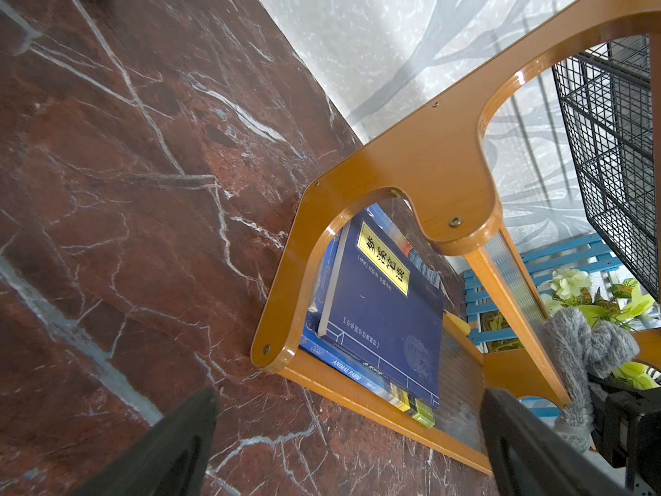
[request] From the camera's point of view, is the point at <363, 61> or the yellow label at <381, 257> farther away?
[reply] the point at <363, 61>
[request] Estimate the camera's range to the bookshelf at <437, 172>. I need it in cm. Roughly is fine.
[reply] 17 cm
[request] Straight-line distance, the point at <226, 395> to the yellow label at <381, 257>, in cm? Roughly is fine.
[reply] 18 cm
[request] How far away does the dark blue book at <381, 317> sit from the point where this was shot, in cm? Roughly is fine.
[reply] 26 cm
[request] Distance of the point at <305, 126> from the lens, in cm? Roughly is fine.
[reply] 36 cm
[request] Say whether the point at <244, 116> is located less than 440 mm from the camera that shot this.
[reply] yes
